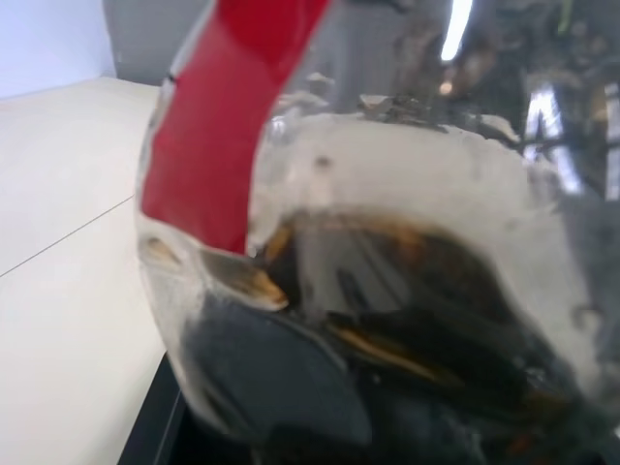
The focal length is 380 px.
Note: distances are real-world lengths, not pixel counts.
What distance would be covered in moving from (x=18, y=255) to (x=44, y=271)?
0.03 metres

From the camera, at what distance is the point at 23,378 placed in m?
0.19

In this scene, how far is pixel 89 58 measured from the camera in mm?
700

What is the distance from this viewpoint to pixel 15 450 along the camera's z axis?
0.16m

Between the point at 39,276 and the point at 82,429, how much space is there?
0.426 feet

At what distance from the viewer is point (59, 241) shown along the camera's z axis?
29.3cm

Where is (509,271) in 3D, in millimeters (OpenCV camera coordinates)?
(63, 12, 120)

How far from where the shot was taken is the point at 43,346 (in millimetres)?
211

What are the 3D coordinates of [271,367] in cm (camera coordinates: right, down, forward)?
(-0.9, 3.2, 9.0)

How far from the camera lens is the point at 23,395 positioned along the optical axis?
18.7 centimetres

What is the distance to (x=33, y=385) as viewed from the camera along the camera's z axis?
192mm

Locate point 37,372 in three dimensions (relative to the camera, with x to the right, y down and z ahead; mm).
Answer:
(-143, 73, 198)

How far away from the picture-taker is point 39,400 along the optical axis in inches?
7.29

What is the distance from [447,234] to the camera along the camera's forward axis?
0.12 m
